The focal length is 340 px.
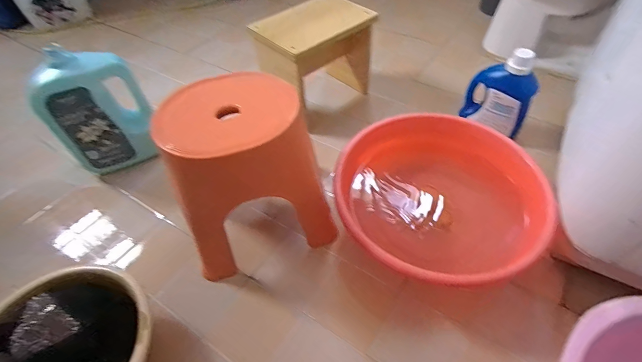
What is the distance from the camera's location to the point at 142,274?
0.796 metres

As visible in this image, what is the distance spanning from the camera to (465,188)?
2.618ft

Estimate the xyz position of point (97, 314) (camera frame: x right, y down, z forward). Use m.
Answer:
(-0.399, 0.238, 0.621)

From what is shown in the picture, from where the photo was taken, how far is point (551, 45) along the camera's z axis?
1206 mm

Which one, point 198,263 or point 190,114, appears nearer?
point 190,114

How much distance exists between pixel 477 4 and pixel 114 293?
1789 mm

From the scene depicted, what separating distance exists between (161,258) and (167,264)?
25 millimetres

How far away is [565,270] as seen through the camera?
727mm

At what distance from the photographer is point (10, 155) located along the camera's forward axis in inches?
46.19

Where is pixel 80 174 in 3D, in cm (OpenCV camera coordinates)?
(-67.3, -1.9, 98.2)

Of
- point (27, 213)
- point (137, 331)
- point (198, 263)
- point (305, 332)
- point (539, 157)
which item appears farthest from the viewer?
point (539, 157)

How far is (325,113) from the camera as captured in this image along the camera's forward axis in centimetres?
109.7

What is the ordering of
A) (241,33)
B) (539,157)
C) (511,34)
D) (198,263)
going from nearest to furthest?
(198,263) → (539,157) → (511,34) → (241,33)

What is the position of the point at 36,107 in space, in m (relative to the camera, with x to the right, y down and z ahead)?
(-0.630, -0.164, 0.784)

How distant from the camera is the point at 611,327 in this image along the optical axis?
507 millimetres

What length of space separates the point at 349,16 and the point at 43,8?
1.401 metres

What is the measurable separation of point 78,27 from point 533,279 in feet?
6.277

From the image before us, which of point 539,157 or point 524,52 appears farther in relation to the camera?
point 539,157

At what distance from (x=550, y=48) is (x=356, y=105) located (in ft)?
2.484

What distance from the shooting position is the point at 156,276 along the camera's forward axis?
0.792 metres

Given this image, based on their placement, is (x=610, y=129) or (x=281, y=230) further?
(x=281, y=230)

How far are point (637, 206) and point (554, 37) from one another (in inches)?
36.20

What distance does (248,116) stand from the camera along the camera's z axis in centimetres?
63.8
